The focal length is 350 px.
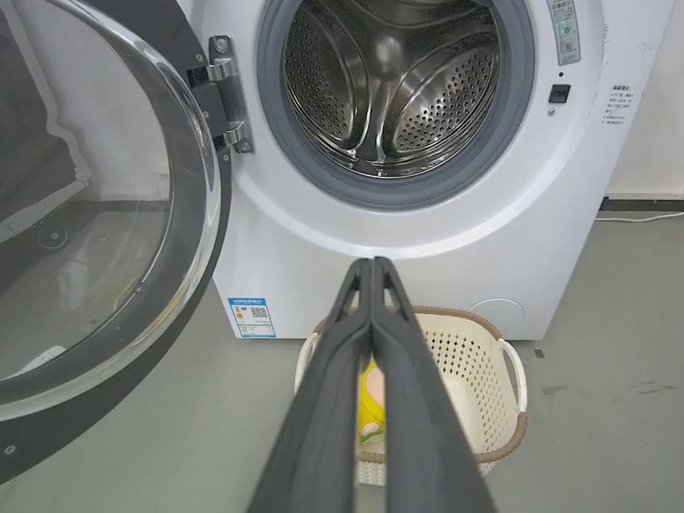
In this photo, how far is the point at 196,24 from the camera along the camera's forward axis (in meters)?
0.397

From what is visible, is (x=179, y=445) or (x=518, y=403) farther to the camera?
(x=179, y=445)

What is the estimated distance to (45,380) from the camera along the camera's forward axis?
271 millimetres

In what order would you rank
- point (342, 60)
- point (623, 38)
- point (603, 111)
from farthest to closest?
point (342, 60), point (603, 111), point (623, 38)

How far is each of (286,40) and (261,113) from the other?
95mm

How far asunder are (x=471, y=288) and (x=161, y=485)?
1.866 feet

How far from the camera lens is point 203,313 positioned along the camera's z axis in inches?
32.28

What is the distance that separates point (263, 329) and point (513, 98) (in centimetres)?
56.9

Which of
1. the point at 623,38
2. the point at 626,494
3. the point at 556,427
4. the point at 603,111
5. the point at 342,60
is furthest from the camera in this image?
the point at 342,60

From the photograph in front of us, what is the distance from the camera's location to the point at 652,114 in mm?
833

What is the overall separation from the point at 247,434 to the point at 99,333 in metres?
0.336

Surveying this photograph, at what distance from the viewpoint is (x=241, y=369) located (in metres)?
0.695

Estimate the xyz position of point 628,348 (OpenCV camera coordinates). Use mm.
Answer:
(576, 189, 637)

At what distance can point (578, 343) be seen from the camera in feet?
2.176

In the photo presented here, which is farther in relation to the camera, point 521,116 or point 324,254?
point 324,254

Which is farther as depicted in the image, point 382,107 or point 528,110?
point 382,107

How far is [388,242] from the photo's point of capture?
0.552m

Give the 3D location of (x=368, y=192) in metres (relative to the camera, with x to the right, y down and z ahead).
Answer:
(0.037, -0.094, 0.514)

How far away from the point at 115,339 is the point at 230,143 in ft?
0.842

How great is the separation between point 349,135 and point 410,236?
377mm

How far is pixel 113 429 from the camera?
0.628m

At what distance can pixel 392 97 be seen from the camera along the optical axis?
76.3cm

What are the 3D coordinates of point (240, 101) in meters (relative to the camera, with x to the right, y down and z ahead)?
(-0.128, -0.195, 0.445)
